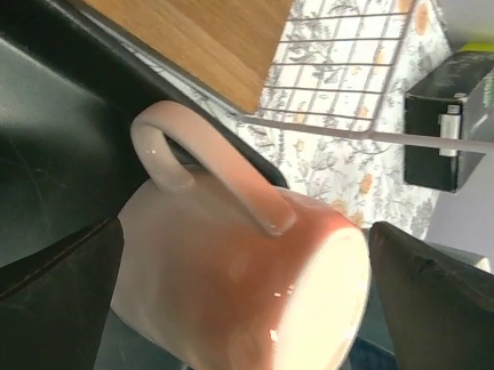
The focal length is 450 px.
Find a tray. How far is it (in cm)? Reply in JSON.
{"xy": [17, 99], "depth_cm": 15.7}
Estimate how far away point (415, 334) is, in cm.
10.9
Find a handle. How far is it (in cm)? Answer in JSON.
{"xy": [172, 119], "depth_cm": 16.5}
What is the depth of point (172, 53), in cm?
18.9
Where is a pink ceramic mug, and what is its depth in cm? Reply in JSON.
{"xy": [242, 276], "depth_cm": 15.1}
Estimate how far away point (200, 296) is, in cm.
15.9
